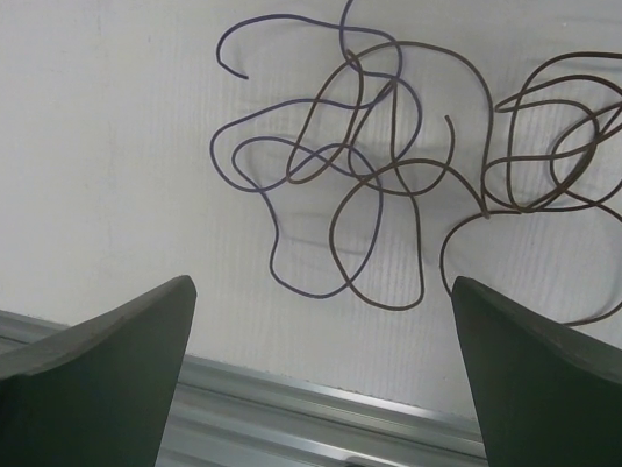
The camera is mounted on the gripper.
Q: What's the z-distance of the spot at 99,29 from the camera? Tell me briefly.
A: Estimated at 11.0 inches.
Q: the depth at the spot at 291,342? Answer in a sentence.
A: That's 11.3 inches.
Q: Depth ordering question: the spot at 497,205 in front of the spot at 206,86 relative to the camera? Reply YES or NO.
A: YES
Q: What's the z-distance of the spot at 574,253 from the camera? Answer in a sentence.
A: Its depth is about 8.7 inches.
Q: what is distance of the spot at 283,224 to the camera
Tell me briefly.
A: Roughly 10.7 inches from the viewpoint.
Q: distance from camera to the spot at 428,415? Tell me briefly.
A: Depth: 10.7 inches.
